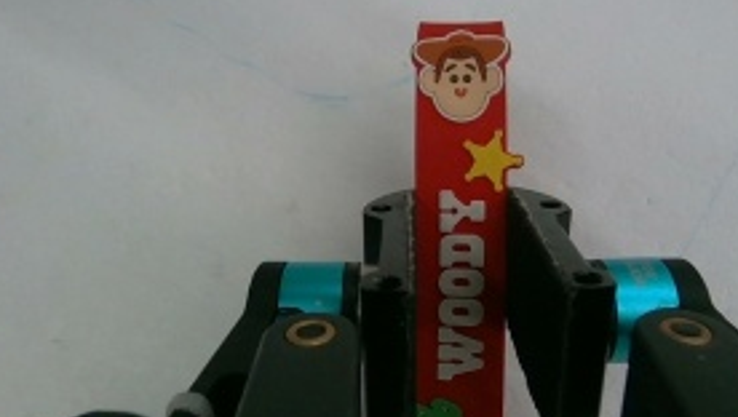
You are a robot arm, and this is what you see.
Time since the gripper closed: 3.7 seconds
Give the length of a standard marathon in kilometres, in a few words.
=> About 42.2 kilometres
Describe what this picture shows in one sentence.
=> A black gripper with teal parts holds a red strip decorated with a cartoon cowboy face, a yellow star and the word WOODY, against a pale background.
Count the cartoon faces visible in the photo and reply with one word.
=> One
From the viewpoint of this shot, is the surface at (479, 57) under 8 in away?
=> yes
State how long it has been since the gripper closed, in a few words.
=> 3.7 seconds
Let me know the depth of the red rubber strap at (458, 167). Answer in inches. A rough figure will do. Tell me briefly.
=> The camera sees the red rubber strap at (458, 167) at a depth of 4 in.
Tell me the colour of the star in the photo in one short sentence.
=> The star is yellow.
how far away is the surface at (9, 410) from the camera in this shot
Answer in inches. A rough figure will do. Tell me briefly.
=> The distance from the camera to the surface at (9, 410) is 5 in.
